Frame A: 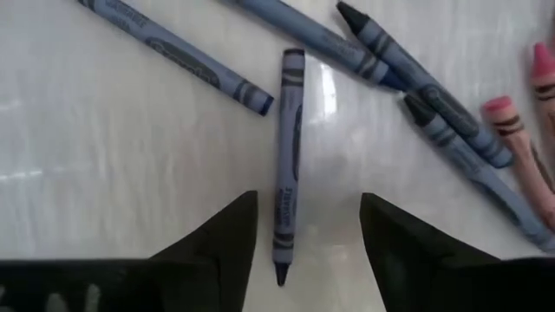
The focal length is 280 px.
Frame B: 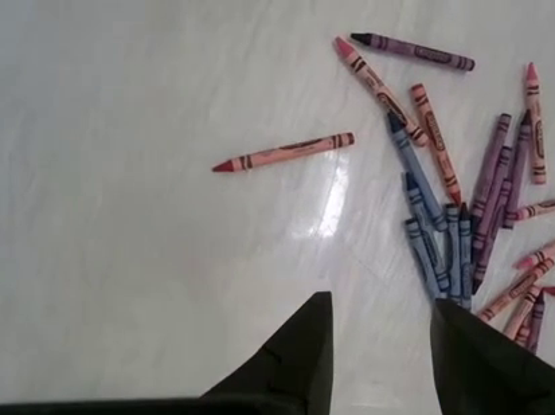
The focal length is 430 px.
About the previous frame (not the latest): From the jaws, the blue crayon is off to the left as seen in the photo.
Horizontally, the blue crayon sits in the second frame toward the right.
